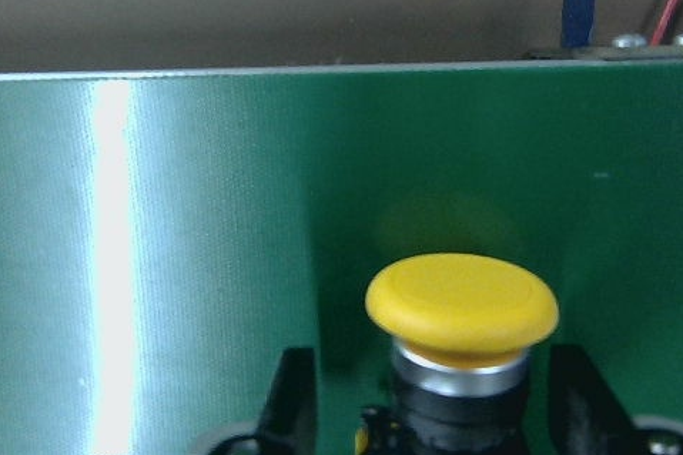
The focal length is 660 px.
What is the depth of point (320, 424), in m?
0.165
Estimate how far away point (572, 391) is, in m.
0.131
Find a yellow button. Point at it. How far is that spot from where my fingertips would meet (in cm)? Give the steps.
Where the fingertips would meet: at (431, 381), depth ≈ 16.0 cm
Yellow button: at (462, 310), depth ≈ 12.8 cm
Forward = object depth - fingertip depth = 12.8 - 16.0 = -3.2 cm
Right of the fingertips ≈ 0.4 cm
Down from the fingertips ≈ -2.5 cm
Total distance = √(forward² + right² + down²) = √((-3.2)² + 0.4² + (-2.5)²) = 4.1 cm
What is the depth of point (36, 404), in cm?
16.6
